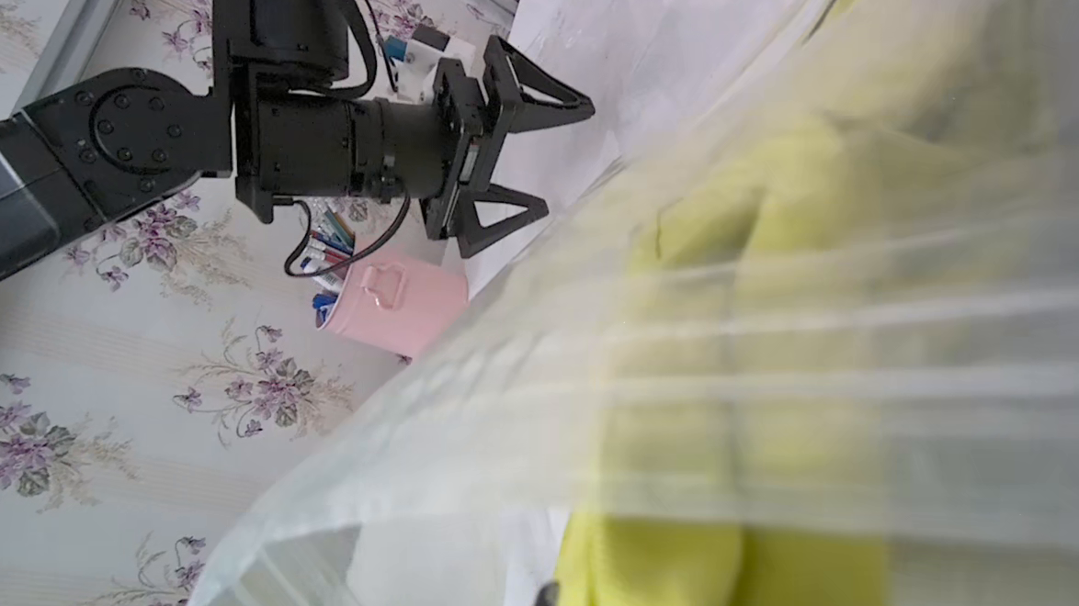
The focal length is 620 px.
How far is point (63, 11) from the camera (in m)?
0.600
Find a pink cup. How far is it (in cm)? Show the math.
Position in the image: (401, 298)
Opposite edges: (383, 348), (415, 259)
Size in pixels = √((415 - 383)² + (348 - 259)²) = 95 px
Real size ≈ 8.3 cm
Distance from the camera = focal length × real size / size in pixels = 620 × 8.3 / 95 = 54.2 cm
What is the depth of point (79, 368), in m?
0.591
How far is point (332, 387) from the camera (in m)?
0.715
